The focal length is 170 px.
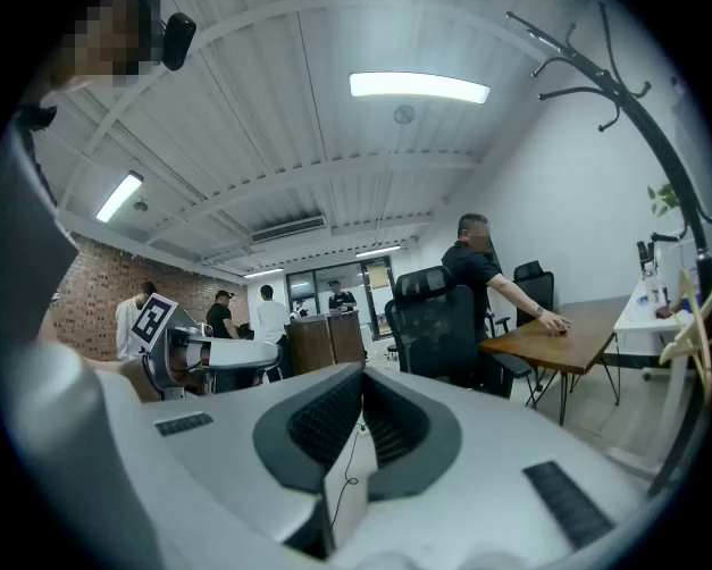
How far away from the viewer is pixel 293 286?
4618 millimetres

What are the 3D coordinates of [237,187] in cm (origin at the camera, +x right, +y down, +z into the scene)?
(-153.2, -124.7, 177.4)

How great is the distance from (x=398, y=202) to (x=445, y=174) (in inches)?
38.70

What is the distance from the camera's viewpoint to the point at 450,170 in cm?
214.5

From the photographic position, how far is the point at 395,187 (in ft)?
8.196

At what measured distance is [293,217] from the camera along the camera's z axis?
2811 millimetres

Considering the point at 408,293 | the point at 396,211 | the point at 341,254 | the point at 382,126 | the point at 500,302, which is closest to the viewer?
the point at 408,293

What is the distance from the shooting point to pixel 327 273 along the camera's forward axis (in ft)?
15.315

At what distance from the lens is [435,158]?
1.781 metres

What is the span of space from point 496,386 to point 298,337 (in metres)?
2.205

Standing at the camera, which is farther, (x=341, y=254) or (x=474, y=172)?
(x=341, y=254)

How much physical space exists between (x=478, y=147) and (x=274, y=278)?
5227mm

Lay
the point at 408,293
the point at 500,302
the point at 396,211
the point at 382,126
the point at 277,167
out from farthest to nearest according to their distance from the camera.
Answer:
the point at 396,211 > the point at 500,302 > the point at 277,167 > the point at 382,126 > the point at 408,293

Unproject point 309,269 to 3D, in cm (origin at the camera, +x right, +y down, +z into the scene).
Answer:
(-129.1, -42.3, 463.1)

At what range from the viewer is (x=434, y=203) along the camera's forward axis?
10.122 feet

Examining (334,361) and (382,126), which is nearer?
(382,126)

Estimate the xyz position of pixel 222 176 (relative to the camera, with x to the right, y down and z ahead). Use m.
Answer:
(-1.630, -1.304, 1.545)

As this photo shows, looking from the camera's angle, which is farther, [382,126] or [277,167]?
[277,167]

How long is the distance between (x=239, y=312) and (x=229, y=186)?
3578mm

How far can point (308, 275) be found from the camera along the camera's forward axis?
15.234ft

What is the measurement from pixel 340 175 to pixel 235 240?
248.0 cm

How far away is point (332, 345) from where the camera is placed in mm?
2061

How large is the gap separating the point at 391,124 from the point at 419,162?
61.2 cm
